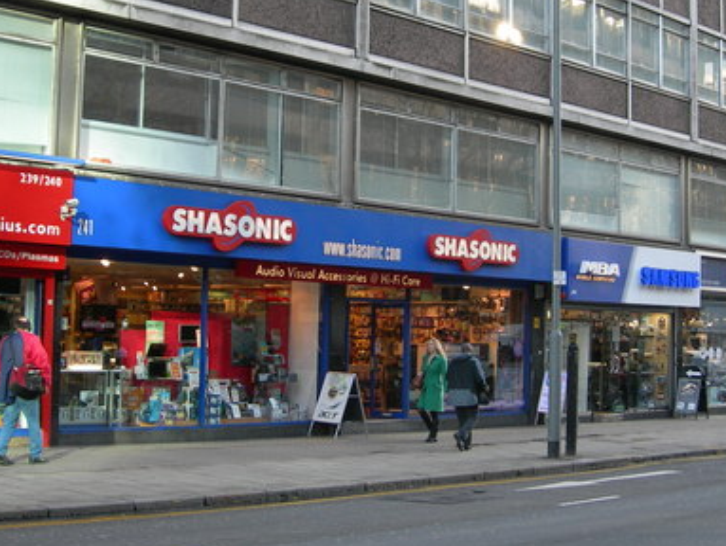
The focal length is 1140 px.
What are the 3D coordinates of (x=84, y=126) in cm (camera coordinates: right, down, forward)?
(-412, -217, 1674)

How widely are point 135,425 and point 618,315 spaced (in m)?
12.9

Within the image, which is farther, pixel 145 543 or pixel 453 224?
pixel 453 224

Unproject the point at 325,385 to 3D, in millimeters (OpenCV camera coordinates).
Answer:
(-645, 1910, 19444)

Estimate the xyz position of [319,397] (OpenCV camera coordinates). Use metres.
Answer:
(-0.75, 2.13, 19.70)

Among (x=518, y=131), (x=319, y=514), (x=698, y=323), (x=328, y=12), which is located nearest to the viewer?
(x=319, y=514)

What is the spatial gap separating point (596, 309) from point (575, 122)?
431 cm

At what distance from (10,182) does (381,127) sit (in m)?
7.68

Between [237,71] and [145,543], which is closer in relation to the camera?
[145,543]

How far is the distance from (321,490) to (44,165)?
636 cm

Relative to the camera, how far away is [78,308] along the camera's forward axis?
1711 cm

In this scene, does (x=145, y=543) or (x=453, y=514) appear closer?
(x=145, y=543)

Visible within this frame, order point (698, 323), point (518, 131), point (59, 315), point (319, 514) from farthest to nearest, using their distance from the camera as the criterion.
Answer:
point (698, 323) → point (518, 131) → point (59, 315) → point (319, 514)

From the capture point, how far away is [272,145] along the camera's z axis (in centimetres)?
1914

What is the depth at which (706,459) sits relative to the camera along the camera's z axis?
1858 cm

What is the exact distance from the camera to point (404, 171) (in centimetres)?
2135

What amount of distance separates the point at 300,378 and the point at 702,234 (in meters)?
13.4

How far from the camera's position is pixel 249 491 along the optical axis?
41.3 ft

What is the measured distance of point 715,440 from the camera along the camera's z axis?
69.7 ft

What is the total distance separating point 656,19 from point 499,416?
1077cm

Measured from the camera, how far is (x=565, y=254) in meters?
24.0

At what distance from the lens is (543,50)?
24175 millimetres

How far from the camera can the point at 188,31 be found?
57.6ft
